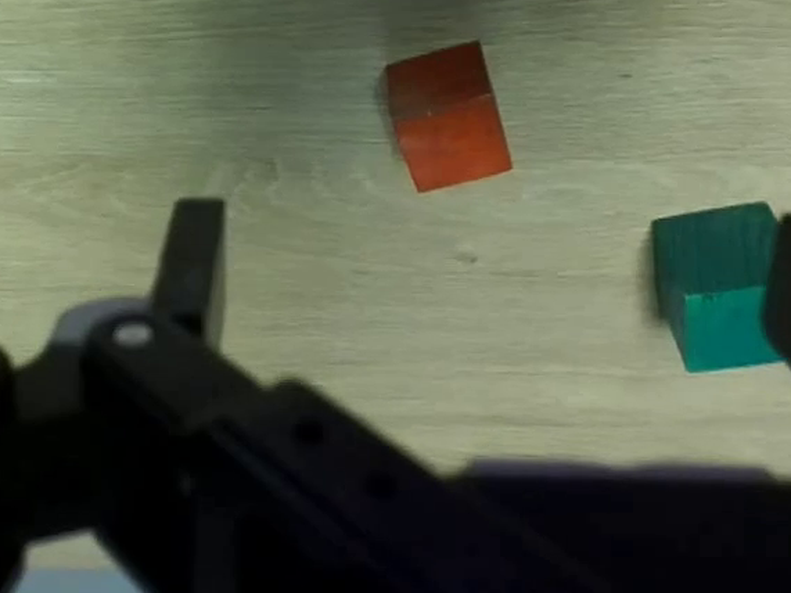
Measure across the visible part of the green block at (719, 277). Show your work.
Actual size ≈ 6.9 cm
Edge pixels: (710, 210), (731, 368)
Size in the image = sqrt((731 - 710)^2 + (368 - 210)^2) = 159 px
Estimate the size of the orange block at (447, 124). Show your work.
Actual size ≈ 5.5 cm
Edge pixels: (428, 54), (463, 182)
Size in the image = sqrt((463 - 428)^2 + (182 - 54)^2) = 133 px
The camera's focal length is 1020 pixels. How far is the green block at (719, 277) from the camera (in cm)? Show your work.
Distance = focal length * actual size / size in the image = 1020 * 6.9 / 159 = 44.3 cm
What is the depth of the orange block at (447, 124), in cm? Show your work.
Distance = focal length * actual size / size in the image = 1020 * 5.5 / 133 = 42.2 cm
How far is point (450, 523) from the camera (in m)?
0.079
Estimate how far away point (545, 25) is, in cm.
40.2
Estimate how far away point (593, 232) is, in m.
0.466
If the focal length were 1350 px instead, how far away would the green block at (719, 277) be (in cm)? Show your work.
Distance = focal length * actual size / size in the image = 1350 * 6.9 / 159 = 58.6 cm
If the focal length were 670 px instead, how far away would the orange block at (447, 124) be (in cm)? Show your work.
Distance = focal length * actual size / size in the image = 670 * 5.5 / 133 = 27.7 cm
